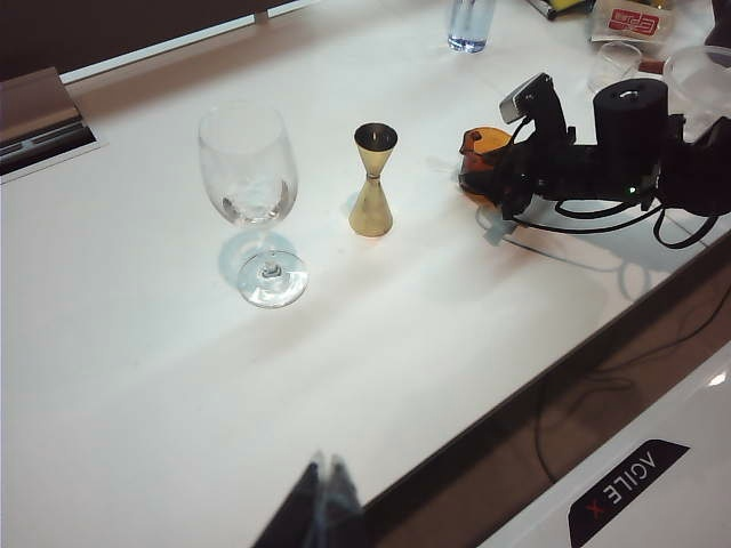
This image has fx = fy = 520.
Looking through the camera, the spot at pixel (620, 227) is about 569 mm away.
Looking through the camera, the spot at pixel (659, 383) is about 1023 mm away.
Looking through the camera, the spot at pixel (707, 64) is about 717 mm away.
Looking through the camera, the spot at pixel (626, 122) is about 456 mm away.
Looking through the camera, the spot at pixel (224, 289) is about 552 mm away.
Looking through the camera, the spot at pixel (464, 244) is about 598 mm away.
